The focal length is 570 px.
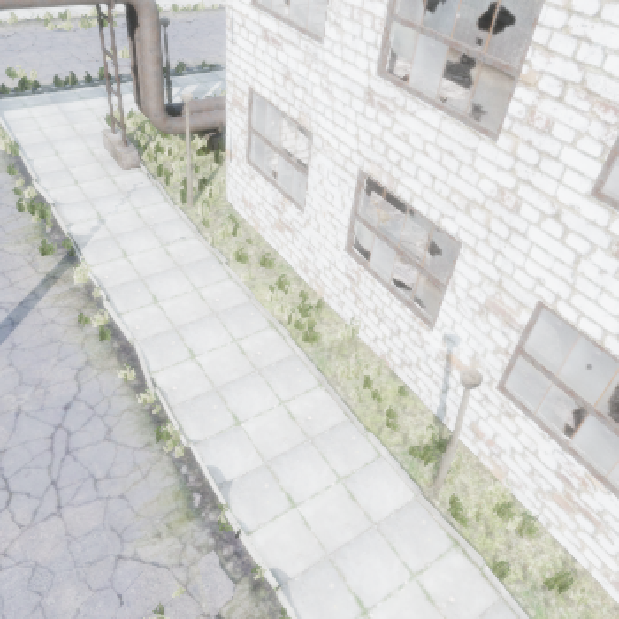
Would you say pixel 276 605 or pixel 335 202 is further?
pixel 335 202

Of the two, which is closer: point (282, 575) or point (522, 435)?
point (282, 575)

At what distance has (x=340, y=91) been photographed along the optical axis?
1094 centimetres

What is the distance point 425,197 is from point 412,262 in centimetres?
143

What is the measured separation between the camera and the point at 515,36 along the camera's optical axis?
16.7 m

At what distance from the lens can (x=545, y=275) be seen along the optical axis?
27.7 ft

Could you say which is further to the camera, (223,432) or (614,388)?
(614,388)

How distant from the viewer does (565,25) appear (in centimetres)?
693

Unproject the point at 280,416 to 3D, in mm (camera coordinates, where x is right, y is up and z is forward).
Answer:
(-579, -2103, 11422)

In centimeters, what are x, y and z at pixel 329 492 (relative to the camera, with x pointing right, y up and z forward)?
(37, -325, 1032)

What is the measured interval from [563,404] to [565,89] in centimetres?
699

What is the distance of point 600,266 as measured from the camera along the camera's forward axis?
7.66 m

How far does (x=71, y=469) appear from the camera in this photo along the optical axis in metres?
10.1

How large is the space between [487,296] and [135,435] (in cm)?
689

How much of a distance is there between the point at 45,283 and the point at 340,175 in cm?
752

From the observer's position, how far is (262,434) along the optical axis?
1107 cm

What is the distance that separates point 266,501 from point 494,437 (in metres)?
4.32

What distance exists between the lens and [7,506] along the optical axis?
953 cm

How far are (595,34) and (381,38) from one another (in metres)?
3.90

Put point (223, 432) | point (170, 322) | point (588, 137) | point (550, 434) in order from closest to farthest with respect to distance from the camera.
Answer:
point (588, 137)
point (550, 434)
point (223, 432)
point (170, 322)

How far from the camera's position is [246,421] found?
36.9 feet

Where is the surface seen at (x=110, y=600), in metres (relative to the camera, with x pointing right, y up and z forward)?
(-2.97, -4.32, 8.67)

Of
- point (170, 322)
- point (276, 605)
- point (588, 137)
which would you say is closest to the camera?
point (588, 137)
